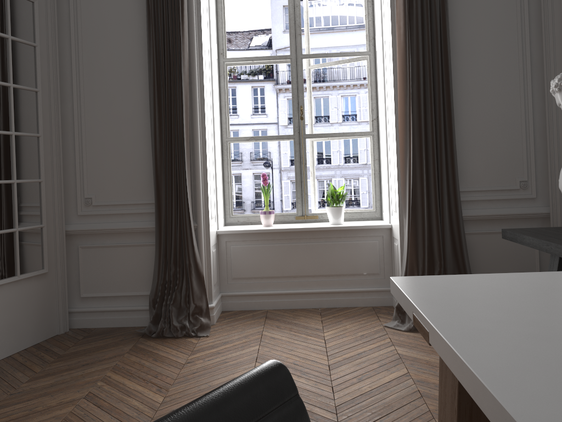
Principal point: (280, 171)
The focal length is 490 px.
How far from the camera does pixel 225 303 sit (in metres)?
4.14

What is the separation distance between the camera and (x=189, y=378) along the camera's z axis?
9.11 ft

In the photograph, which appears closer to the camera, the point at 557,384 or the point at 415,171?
the point at 557,384

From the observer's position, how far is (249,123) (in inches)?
288

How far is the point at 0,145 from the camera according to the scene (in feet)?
10.7

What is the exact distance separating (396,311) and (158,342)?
1.73 m

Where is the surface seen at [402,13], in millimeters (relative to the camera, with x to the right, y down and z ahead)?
(920, -1195, 3669)

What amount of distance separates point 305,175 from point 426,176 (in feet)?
3.85

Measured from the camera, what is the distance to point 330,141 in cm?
731

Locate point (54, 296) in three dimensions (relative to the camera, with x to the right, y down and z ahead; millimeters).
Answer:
(-1710, 942, 3664)

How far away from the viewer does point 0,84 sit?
10.7ft

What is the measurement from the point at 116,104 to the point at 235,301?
191 centimetres

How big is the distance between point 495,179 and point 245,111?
431 centimetres

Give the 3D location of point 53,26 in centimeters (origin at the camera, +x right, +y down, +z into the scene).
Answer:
(-175, -112, 374)

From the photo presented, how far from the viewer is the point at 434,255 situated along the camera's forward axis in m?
3.61

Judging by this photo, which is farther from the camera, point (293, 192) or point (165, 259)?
point (293, 192)

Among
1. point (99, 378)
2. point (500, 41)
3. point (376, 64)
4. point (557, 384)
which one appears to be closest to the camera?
point (557, 384)

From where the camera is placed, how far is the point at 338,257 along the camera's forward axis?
162 inches

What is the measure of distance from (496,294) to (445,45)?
256 cm

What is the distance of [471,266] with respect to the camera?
3739 mm

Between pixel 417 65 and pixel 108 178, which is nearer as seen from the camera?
pixel 417 65

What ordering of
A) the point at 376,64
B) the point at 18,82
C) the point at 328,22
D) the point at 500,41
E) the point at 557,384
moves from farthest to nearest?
the point at 328,22, the point at 376,64, the point at 500,41, the point at 18,82, the point at 557,384

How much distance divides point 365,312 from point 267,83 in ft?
14.1
